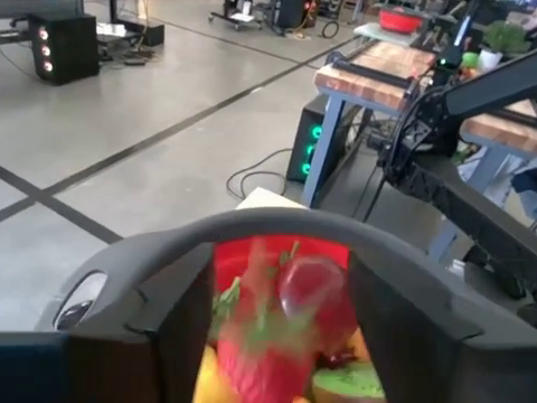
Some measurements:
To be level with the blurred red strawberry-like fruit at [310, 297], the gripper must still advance 41 millimetres.
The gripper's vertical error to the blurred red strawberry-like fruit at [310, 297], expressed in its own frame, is 38 millimetres down.
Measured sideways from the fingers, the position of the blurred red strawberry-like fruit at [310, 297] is 16 millimetres to the right.
